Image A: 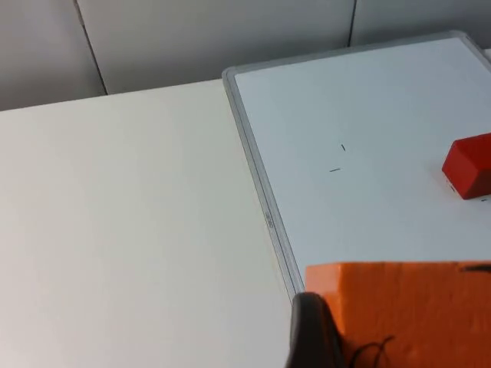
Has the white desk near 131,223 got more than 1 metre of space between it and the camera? no
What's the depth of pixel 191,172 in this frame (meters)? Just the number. 0.589
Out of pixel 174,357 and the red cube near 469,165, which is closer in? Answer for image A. pixel 174,357
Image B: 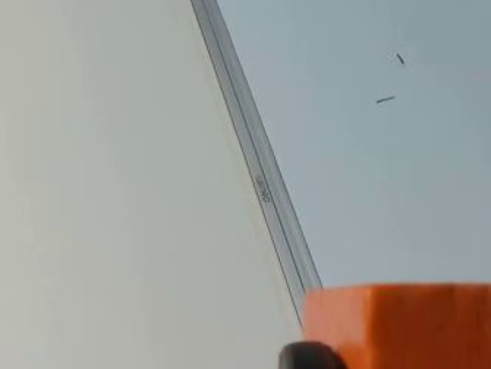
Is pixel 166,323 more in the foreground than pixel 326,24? yes
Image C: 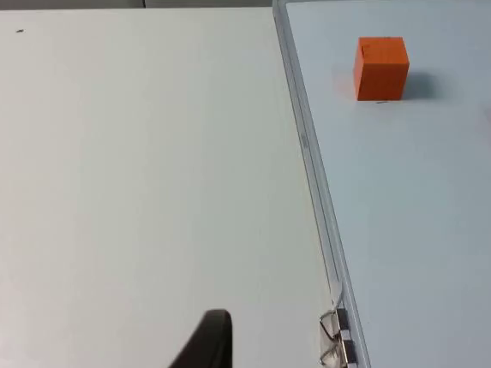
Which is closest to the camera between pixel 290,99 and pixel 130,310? pixel 130,310
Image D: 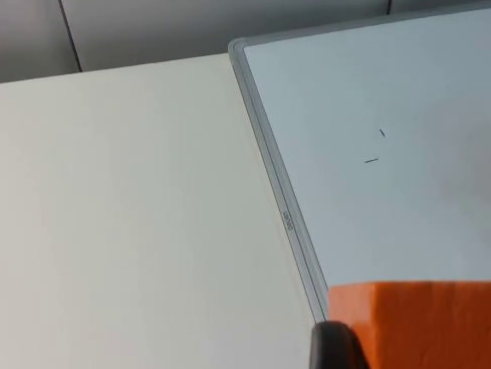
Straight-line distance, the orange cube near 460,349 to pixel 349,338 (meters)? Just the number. 0.018
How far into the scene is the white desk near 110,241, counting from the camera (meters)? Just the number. 0.543
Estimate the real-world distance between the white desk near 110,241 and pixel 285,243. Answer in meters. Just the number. 0.154
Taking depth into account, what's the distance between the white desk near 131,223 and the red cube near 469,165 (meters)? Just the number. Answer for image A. 0.379
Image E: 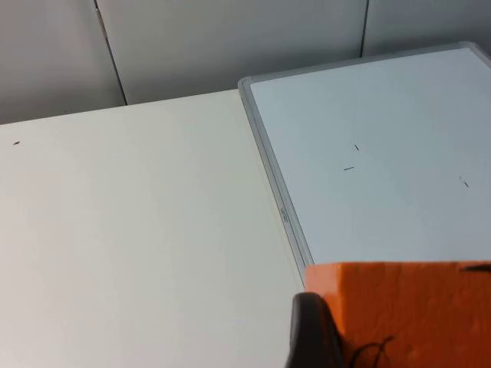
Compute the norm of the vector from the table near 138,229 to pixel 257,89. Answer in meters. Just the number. 0.301
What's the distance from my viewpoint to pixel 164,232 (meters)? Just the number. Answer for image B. 0.528
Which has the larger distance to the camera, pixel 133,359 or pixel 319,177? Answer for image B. pixel 319,177
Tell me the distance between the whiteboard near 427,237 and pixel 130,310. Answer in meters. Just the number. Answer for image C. 0.264
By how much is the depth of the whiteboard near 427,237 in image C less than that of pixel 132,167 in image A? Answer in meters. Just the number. 0.133
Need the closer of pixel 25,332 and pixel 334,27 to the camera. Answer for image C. pixel 25,332
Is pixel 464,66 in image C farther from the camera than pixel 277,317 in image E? yes
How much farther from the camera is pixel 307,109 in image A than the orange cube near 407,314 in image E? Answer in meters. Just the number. 0.546
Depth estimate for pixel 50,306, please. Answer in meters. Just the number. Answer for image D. 0.499
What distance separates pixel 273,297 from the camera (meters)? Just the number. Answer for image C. 0.431
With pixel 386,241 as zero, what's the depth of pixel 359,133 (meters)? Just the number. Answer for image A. 0.108
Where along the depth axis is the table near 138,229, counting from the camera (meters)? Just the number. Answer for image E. 0.547
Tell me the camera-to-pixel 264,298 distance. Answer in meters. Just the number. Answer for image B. 0.497
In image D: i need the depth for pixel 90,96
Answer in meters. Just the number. 0.689
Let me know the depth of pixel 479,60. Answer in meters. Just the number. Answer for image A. 0.705
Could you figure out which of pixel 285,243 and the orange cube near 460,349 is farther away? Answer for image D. pixel 285,243
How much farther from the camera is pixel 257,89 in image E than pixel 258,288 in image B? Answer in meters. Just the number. 0.220
